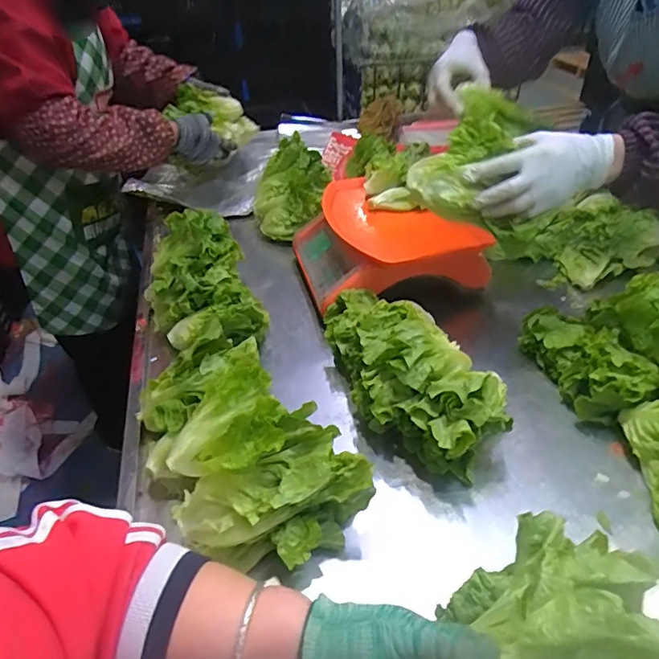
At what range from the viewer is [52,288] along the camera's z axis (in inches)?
46.36

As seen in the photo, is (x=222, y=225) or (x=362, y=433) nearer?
(x=362, y=433)

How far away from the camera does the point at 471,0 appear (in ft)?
6.961

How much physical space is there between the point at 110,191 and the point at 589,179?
0.995 m

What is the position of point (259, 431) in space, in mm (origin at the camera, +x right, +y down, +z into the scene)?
(-71, 103, 514)

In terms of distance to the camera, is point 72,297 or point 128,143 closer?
point 128,143

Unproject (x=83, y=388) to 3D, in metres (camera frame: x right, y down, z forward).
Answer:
(-0.857, 0.206, 1.770)

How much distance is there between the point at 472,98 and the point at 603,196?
0.434 m

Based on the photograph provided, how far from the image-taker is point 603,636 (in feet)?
0.879

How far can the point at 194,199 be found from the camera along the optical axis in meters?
1.261

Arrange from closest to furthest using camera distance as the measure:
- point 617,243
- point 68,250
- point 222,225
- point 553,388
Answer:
point 553,388 < point 222,225 < point 617,243 < point 68,250

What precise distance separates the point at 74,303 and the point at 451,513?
3.404 feet

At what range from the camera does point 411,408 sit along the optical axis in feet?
1.947

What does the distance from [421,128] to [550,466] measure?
116.4cm

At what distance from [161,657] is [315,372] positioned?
0.481 metres

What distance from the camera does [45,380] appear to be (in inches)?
70.05

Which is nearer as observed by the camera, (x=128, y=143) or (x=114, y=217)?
(x=128, y=143)

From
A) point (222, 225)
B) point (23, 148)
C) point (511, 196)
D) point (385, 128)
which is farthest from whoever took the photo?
point (385, 128)

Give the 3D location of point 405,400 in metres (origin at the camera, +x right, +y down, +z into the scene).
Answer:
(0.090, 0.084, 0.600)

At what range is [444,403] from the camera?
1.867ft

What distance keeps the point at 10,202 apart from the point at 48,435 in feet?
3.218

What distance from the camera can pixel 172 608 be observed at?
0.317m

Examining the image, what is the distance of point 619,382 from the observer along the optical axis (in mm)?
604
